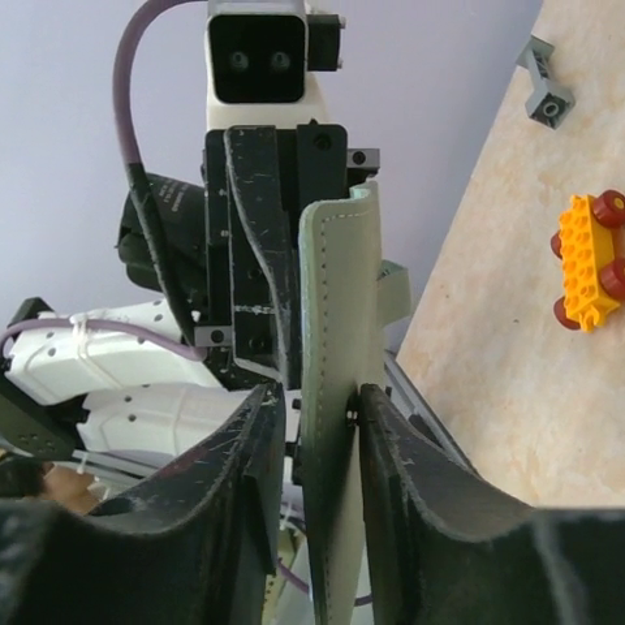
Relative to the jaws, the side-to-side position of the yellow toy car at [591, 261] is 18.5 centimetres to the right.
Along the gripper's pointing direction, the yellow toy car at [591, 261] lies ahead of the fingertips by 20.2 centimetres.
